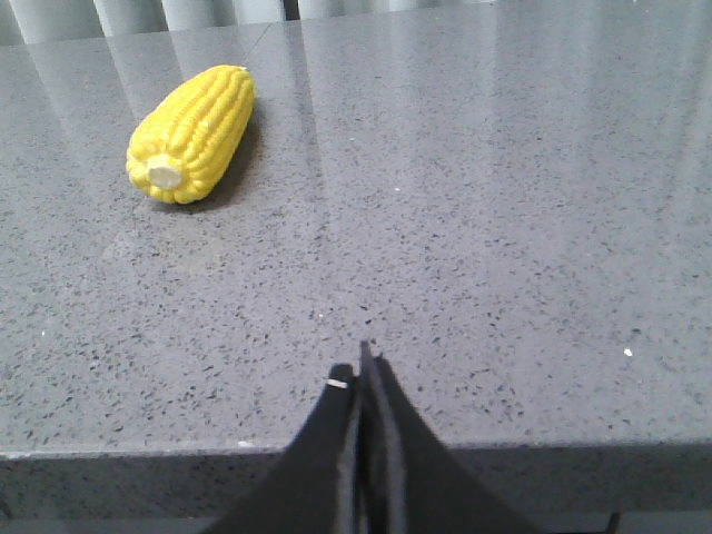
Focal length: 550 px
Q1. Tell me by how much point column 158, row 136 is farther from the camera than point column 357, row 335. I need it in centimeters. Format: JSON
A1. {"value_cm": 7.4}

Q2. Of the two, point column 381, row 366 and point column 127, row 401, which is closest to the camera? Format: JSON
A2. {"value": "point column 381, row 366"}

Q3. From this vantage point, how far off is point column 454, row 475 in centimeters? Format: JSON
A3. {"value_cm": 7.2}

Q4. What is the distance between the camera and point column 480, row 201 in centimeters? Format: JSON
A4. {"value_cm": 28.4}

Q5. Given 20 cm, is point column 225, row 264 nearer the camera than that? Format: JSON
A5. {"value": false}

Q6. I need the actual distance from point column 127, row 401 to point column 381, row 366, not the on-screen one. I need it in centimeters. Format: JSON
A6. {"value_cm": 12.2}

